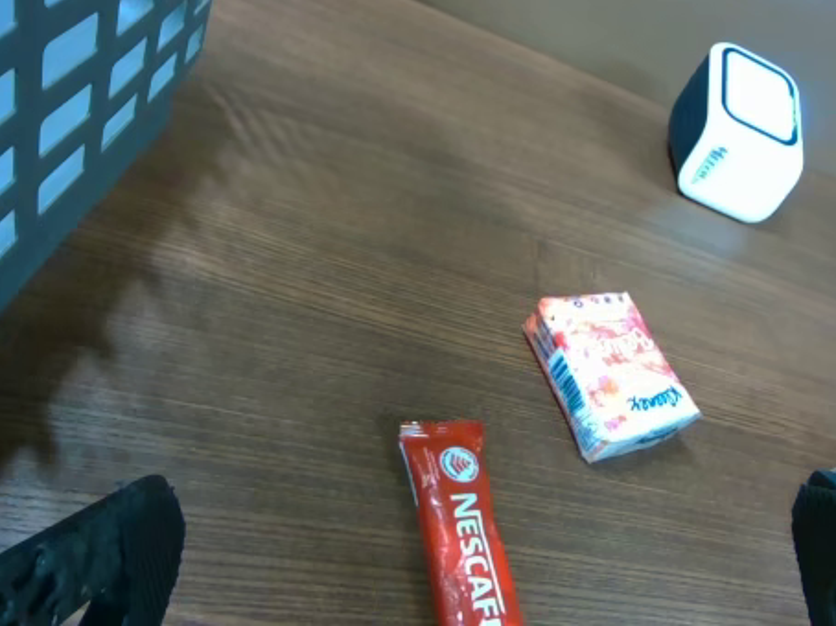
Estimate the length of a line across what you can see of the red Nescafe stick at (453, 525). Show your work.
Actual size ~ 2.5 cm
Edges: (422, 532), (492, 518)
Size in pixels = sqrt((492 - 422)**2 + (532 - 518)**2) = 71 px
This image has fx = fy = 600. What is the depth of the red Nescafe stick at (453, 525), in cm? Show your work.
Distance from the camera = focal length * actual size / size in pixels = 600 * 2.5 / 71 = 21.1 cm
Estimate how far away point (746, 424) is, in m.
0.32
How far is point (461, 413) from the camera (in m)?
0.25
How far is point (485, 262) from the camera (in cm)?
32.1
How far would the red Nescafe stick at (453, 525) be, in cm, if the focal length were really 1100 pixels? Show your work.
Distance from the camera = focal length * actual size / size in pixels = 1100 * 2.5 / 71 = 38.7 cm
